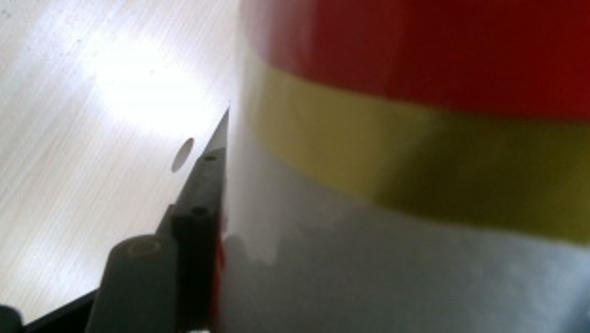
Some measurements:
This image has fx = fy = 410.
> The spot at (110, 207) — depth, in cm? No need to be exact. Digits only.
35
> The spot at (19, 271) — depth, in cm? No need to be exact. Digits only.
26
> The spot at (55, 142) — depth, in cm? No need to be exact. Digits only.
24
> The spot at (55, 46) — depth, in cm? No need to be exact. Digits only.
20
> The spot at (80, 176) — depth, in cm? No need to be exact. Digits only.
28
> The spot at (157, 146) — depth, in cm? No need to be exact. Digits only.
39
